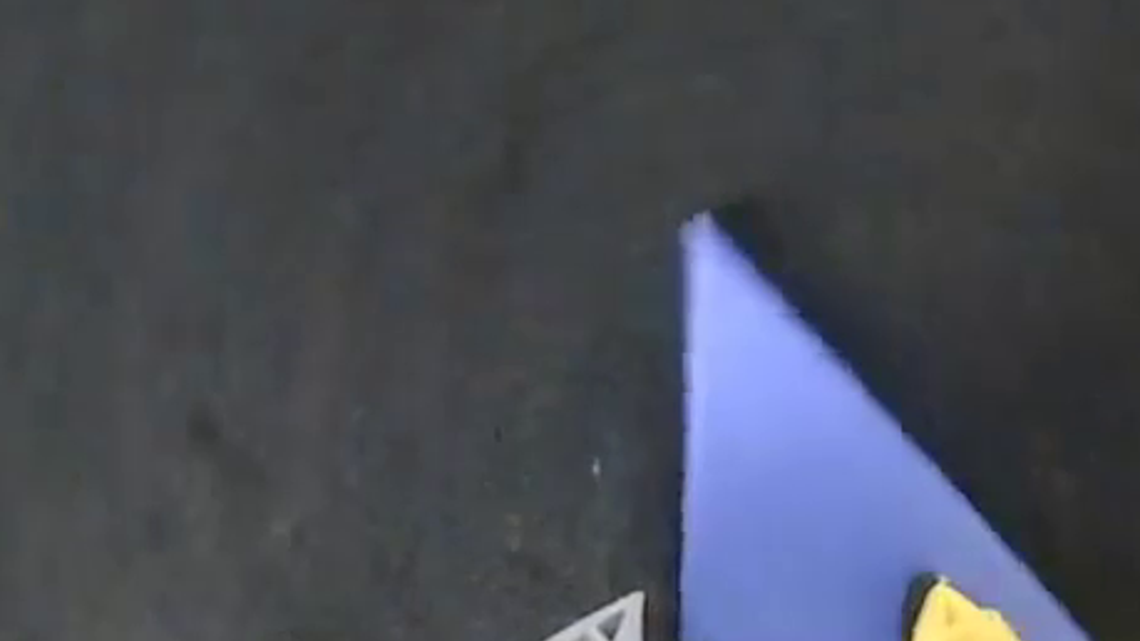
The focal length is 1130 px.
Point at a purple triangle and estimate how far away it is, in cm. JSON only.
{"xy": [818, 510], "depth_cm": 12.2}
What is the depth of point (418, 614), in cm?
13.2
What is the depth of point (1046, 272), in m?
0.121
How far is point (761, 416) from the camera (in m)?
0.121
